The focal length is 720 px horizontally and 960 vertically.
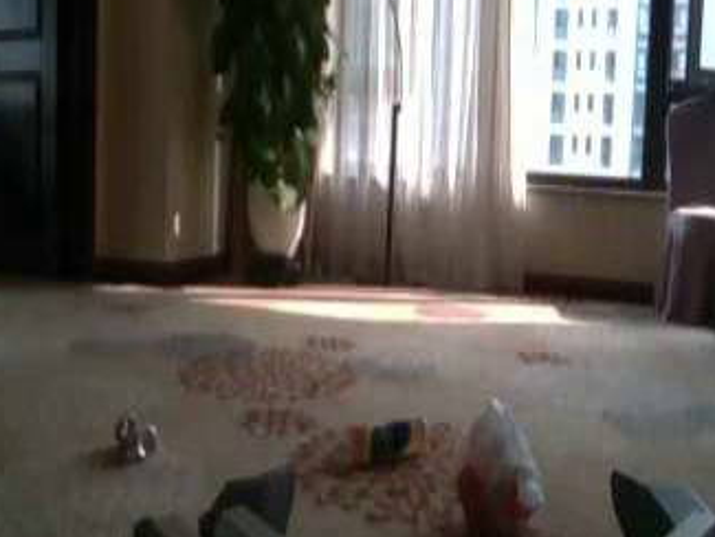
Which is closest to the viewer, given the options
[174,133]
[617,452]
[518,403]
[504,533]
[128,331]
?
[504,533]

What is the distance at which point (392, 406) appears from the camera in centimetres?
199.7

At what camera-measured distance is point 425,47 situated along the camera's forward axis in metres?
4.195

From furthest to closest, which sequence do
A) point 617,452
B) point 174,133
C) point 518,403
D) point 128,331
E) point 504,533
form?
point 174,133
point 128,331
point 518,403
point 617,452
point 504,533

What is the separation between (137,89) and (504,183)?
79.52 inches

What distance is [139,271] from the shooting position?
3.761 m

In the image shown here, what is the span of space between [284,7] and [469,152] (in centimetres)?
121.7

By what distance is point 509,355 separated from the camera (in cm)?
260.1

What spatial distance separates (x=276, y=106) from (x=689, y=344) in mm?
2153

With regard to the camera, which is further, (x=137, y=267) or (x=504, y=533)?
(x=137, y=267)

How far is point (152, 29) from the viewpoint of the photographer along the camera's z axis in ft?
12.071

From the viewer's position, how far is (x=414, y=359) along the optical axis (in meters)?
2.507

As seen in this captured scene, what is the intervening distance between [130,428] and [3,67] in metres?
2.888

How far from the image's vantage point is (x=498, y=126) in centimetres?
406.3

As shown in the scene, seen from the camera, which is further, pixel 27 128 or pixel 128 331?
pixel 27 128

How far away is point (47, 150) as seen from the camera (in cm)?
383.8

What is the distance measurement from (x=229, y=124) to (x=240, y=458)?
251.1 centimetres

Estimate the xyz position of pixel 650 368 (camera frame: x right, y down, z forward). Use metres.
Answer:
(1.049, 0.268, 2.483)

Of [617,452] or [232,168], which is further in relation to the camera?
[232,168]

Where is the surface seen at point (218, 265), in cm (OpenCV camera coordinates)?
(-78.8, -1.9, 418.3)

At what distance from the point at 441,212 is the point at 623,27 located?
52.41 inches

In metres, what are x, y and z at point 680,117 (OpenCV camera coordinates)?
(1.768, -0.621, 3.756)

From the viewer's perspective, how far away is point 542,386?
2232mm
